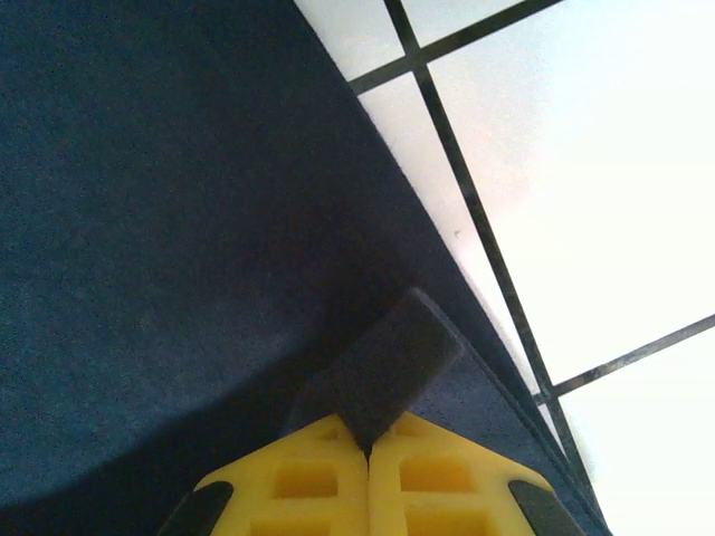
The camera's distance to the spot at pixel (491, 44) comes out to 11.0 centimetres.
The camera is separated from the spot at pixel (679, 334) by 12.7 centimetres.
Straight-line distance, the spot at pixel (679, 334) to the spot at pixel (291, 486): 12.0 centimetres.
